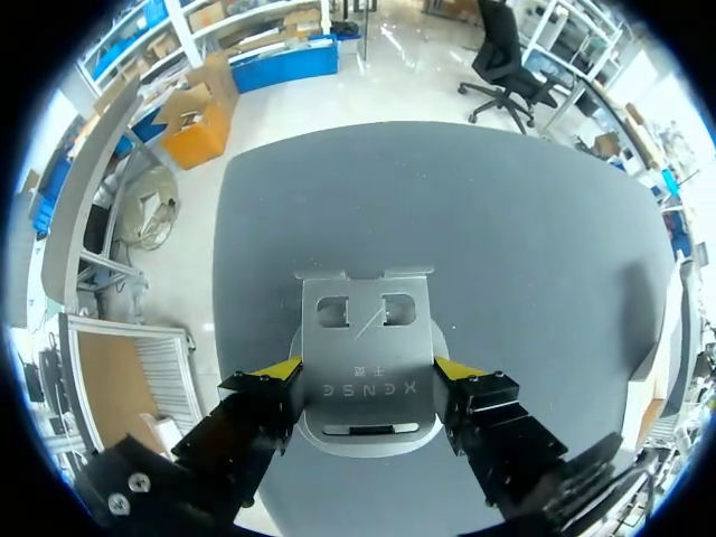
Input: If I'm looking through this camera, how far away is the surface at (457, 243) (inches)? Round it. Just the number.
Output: 8
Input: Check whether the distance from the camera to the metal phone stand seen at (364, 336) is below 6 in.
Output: yes
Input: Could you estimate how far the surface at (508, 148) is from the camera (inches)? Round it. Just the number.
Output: 9
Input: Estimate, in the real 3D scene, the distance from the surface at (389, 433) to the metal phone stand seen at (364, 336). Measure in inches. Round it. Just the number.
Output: 2
